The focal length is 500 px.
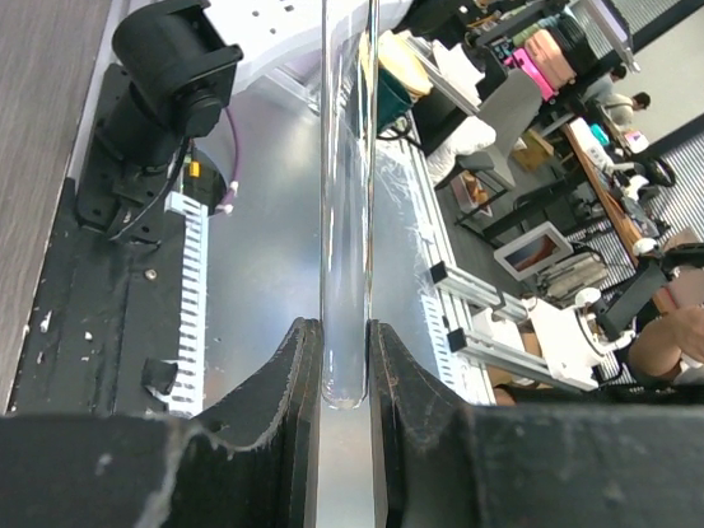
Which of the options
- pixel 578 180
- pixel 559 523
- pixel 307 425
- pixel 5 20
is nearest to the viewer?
pixel 559 523

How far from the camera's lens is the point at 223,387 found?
41.1 centimetres

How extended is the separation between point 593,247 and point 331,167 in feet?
14.166

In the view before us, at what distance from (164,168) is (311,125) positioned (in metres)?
0.319

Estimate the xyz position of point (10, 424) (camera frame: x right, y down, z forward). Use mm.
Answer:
(-23, 11, 33)

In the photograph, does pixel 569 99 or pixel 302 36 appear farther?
pixel 569 99

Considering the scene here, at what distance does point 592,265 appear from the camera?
391.1 cm

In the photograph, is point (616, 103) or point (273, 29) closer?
point (273, 29)

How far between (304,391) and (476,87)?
4.931 feet

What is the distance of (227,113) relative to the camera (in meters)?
0.601

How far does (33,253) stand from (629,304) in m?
0.858

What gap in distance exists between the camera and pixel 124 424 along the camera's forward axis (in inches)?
1.31

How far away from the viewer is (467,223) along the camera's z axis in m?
3.559

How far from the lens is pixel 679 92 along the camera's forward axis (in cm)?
421.4

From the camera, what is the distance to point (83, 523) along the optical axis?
0.097 feet

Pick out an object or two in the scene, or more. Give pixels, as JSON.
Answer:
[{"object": "clear glass tube", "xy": [348, 174]}]

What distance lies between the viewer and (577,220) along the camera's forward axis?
12.415 feet

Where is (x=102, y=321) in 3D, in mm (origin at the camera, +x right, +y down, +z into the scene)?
(-184, 42, 367)
